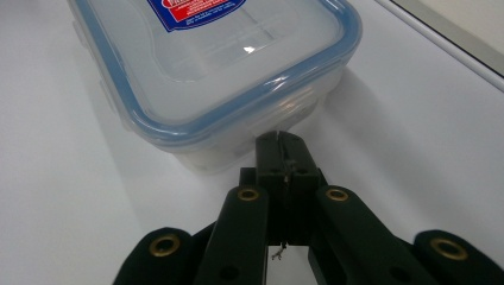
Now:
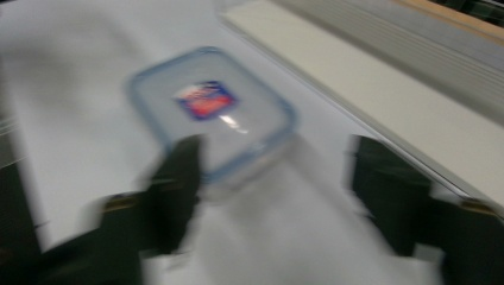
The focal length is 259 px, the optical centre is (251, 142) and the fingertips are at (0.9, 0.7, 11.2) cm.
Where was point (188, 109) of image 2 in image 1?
[159, 7]
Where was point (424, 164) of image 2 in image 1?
out of view
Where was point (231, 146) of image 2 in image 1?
[233, 77]
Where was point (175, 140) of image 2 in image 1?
[130, 64]
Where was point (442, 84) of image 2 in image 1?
out of view
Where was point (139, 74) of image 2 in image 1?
out of view
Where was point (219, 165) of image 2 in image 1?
[206, 111]
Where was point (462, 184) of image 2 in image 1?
out of view
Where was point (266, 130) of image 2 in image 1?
[300, 48]
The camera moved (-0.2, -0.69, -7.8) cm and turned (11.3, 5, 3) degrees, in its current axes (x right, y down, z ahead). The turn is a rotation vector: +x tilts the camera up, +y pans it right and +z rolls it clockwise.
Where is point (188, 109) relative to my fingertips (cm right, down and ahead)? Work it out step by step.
In image 1: (159, 7)
Lens distortion: small
Without the rotation = (159, 7) rotated by (-11.3, -5, -3) degrees = (135, 68)
Shift in x = 135 − 188 = -53 px
Pixels from centre = 135 − 251 = -116 px
Depth = (focal length × move right − pixels from centre × move ahead) ÷ shift = (259 × (-0.2) − (-116) × (-7.8)) ÷ (-53) = (-51.8 − 904.8) ÷ (-53) = -956.6 ÷ (-53) = 18.0 cm
Right of the camera = (x − centre x) × depth ÷ focal length = (188 − 251) × 18.0 ÷ 259 = -4.4 cm
Down from the camera = (y − centre y) × depth ÷ focal length = (109 − 142) × 18.0 ÷ 259 = -2.3 cm
From the fingertips = (right, down, depth) − fingertips = (-4.4, -2.3, 18.0) − (0.9, 0.7, 11.2) = (-5.3, -3.0, 6.8) cm
Between the fingers? no
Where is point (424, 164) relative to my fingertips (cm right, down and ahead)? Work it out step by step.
In image 1: out of view, so can't triangulate
Depth ≈ 20.7 cm
Right of the camera ≈ 14.0 cm
Down from the camera ≈ 1.8 cm
From the fingertips = (right, down, depth) − fingertips = (14.0, 1.8, 20.7) − (0.9, 0.7, 11.2) = (13.1, 1.1, 9.5) cm
Between the fingers? no
